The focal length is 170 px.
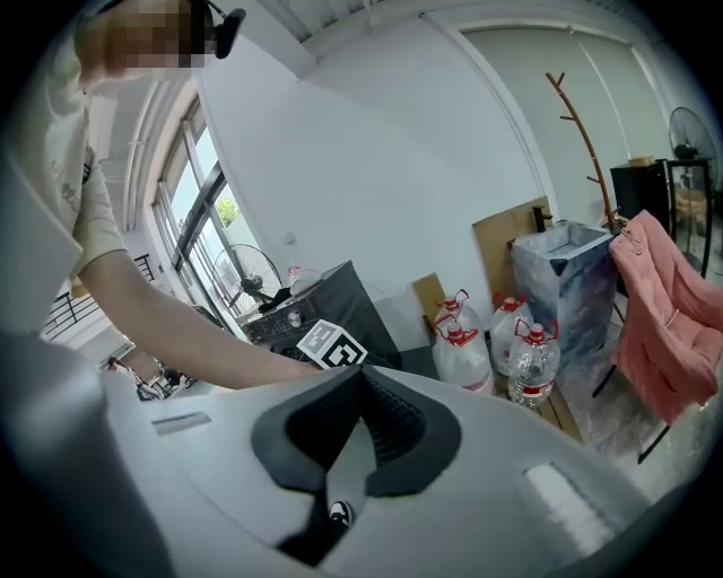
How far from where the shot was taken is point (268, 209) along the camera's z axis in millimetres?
1311

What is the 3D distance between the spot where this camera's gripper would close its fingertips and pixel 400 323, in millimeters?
1085

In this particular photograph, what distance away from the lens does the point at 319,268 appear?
140.5 cm

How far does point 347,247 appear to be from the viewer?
126.1cm

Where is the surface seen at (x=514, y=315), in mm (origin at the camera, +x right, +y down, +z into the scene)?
(773, 169, 692)

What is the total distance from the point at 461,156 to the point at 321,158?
92.7cm

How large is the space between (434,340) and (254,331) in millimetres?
1185

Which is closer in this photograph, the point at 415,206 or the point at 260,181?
the point at 415,206

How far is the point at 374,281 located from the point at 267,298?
910mm

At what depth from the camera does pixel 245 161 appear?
1.176 meters

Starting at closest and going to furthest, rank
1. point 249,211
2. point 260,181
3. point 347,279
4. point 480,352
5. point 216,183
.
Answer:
1. point 480,352
2. point 347,279
3. point 260,181
4. point 249,211
5. point 216,183

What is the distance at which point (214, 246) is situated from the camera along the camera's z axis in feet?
7.010

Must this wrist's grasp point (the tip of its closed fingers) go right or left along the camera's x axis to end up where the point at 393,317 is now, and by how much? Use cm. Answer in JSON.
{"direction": "right", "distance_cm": 21.7}

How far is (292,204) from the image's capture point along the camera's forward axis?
123.9 centimetres

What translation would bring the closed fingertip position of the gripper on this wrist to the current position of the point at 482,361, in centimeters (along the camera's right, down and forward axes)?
(49.6, 27.0, 46.7)

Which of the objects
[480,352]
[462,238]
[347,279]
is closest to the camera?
[480,352]

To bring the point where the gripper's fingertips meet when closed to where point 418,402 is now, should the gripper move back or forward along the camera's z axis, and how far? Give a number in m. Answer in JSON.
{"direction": "back", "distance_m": 0.042}

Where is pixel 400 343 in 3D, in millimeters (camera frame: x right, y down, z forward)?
(279, 450, 1193)

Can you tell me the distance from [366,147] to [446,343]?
4.011 ft

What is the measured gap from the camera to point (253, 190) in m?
1.271

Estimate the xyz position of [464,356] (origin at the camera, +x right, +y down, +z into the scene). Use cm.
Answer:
(41.3, 29.8, 59.8)

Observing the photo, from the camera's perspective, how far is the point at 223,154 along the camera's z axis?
1188mm

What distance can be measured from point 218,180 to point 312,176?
1592 millimetres

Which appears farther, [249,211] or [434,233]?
[249,211]

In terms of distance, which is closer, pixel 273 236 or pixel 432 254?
pixel 432 254

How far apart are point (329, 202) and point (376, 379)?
4.153 feet

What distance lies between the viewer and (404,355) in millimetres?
1186
